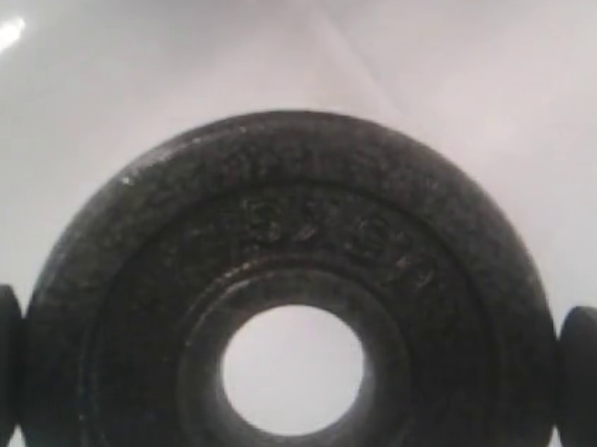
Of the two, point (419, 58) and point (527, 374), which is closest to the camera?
point (527, 374)

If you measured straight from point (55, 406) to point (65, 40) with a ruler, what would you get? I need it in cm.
approx. 17.5cm

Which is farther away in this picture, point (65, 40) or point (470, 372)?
point (65, 40)

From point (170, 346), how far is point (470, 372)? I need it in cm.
approx. 4.2cm

